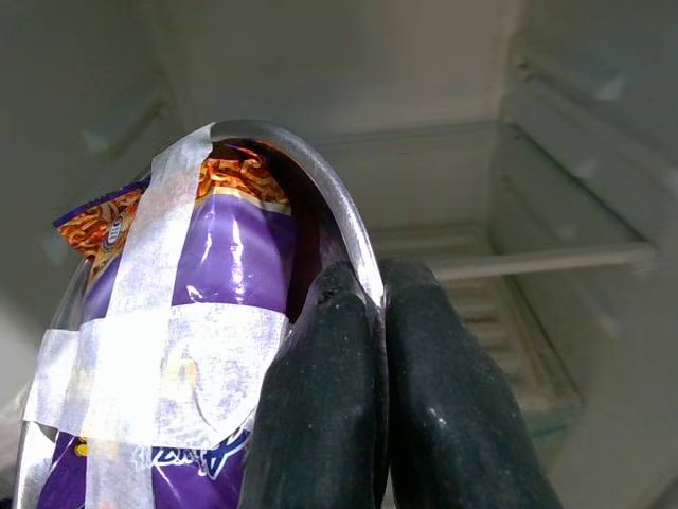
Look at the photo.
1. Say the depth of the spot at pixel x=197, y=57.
420 millimetres
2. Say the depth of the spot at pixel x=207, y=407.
106 millimetres
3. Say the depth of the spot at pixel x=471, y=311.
439 millimetres
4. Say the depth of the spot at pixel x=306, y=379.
60 millimetres
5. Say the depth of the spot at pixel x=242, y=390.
107 millimetres
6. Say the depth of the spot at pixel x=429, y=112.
456 millimetres
